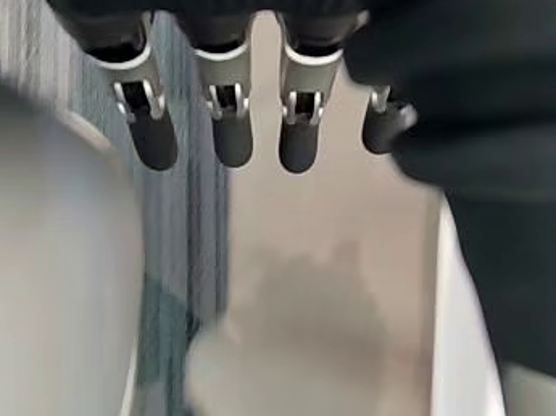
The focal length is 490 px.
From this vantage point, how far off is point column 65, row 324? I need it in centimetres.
14 cm.
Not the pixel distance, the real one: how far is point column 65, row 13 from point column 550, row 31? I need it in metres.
0.08 m.
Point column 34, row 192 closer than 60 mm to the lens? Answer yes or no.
No.
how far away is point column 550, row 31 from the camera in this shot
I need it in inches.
2 in.
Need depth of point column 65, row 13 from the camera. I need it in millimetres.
90 mm.
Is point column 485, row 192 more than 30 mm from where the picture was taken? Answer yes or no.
Yes.
